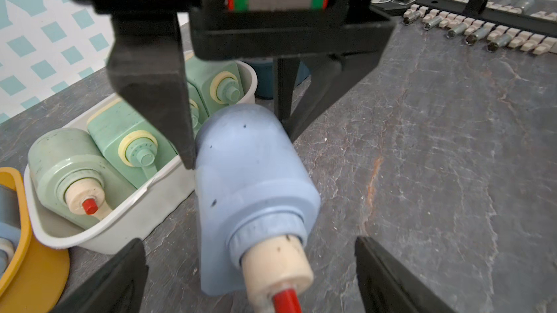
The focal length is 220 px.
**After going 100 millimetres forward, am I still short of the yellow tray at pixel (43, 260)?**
No

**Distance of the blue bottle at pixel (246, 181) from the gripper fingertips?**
32 millimetres

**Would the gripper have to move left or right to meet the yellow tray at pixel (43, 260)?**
Left

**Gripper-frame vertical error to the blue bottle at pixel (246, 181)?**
32 millimetres up

